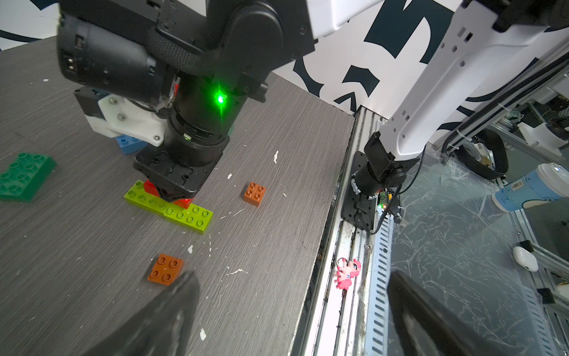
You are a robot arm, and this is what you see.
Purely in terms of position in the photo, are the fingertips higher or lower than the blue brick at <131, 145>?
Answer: lower
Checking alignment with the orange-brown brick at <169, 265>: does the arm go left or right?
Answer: left
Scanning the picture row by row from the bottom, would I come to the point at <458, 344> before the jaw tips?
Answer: yes
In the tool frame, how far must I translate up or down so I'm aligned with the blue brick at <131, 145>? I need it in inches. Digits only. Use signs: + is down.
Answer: 1.2
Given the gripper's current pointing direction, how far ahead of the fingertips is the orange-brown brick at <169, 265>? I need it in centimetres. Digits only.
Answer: 12.5
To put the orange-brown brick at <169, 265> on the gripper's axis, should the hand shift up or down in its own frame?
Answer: down
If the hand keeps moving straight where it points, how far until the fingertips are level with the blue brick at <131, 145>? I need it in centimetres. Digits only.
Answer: 26.5
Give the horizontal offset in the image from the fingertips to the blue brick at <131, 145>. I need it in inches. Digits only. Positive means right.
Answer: -10.8
